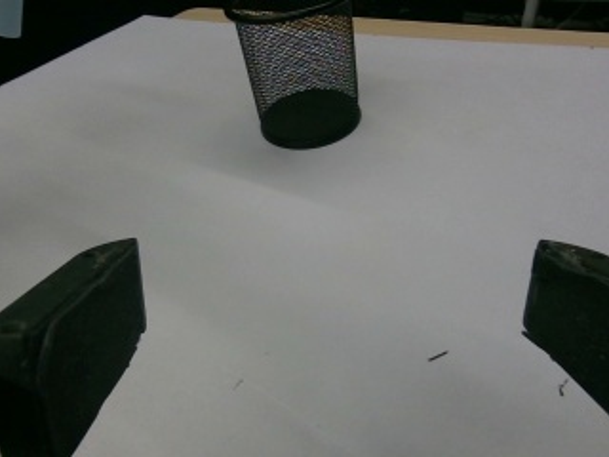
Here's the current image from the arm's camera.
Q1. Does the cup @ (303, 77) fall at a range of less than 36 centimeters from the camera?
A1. Yes.

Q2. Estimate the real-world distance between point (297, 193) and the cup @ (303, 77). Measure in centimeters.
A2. About 7.8 centimeters.

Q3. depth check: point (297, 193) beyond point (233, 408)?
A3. Yes.

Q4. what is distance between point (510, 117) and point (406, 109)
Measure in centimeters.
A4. About 7.6 centimeters.

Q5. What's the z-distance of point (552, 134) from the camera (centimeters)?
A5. About 28.3 centimeters.

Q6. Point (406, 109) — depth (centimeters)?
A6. About 33.2 centimeters.

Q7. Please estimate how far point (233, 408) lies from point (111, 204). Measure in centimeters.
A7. About 19.1 centimeters.

